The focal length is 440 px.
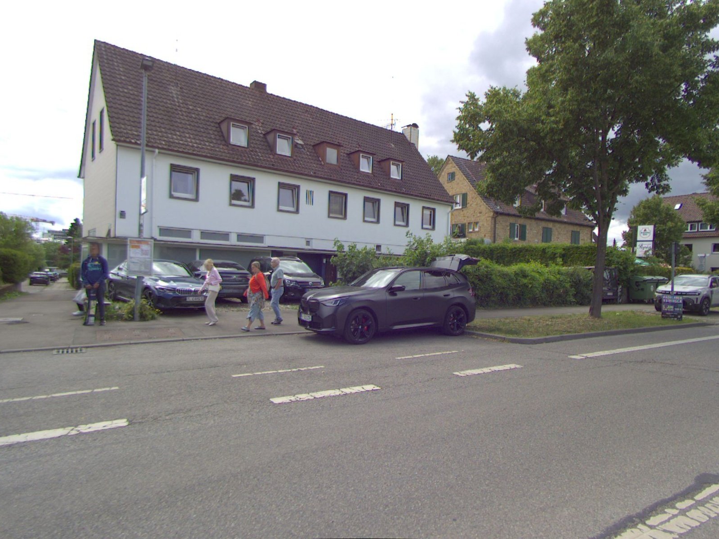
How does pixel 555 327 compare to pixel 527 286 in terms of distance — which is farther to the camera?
pixel 527 286

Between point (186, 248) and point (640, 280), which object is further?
point (640, 280)

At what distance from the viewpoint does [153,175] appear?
1902cm

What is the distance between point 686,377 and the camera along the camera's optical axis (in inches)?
254

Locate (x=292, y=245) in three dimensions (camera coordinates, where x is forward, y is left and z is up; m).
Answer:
(22.44, 3.39, 1.18)

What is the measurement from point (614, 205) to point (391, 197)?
607 inches

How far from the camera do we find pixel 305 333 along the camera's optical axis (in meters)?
10.3

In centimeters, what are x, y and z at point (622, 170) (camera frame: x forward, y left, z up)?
(1401, -839, 305)

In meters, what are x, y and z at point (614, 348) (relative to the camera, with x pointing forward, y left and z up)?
(8.87, -5.16, -1.54)

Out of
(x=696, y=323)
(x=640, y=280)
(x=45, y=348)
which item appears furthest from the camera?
(x=640, y=280)

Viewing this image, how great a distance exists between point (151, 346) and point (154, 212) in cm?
1239

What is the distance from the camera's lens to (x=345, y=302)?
371 inches

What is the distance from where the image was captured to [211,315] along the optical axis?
11.3 metres

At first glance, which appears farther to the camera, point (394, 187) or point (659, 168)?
point (394, 187)

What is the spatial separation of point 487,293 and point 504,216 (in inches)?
910

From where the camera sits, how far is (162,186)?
63.3ft

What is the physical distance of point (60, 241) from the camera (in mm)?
65797

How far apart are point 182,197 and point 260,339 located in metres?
12.8

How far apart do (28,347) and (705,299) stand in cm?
2277

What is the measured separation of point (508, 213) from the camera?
39358 mm

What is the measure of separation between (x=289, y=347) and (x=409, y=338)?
2.75 metres

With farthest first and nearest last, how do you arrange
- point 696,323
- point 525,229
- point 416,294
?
point 525,229
point 696,323
point 416,294

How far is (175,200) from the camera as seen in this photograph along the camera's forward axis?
1962 cm
